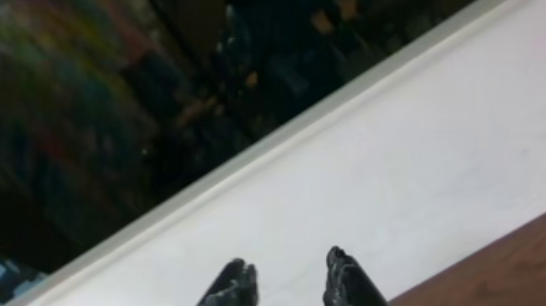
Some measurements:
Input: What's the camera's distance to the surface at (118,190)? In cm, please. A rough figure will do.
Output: Close to 92 cm.
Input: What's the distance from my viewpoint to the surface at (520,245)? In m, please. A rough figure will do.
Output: Close to 0.76 m.
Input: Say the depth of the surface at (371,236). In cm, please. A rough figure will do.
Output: I'd say 78 cm.
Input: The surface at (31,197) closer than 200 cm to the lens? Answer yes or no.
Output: Yes.
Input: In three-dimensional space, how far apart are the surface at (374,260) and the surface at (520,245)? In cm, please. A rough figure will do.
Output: Roughly 24 cm in a straight line.
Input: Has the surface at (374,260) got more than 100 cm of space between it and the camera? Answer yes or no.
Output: No.
